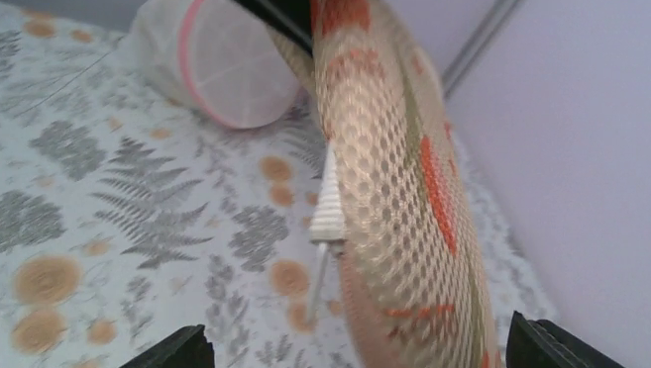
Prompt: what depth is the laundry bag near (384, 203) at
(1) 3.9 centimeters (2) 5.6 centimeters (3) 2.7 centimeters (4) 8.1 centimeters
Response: 4

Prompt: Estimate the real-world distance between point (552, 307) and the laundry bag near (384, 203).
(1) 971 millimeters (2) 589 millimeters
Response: 2

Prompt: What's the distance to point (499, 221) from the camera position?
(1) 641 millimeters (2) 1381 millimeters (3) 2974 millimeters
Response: 1

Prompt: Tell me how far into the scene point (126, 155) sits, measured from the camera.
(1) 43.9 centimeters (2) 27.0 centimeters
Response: 1

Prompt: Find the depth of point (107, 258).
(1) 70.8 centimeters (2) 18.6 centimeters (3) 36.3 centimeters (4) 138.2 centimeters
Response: 3

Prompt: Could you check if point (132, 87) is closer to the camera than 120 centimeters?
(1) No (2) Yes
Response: 2

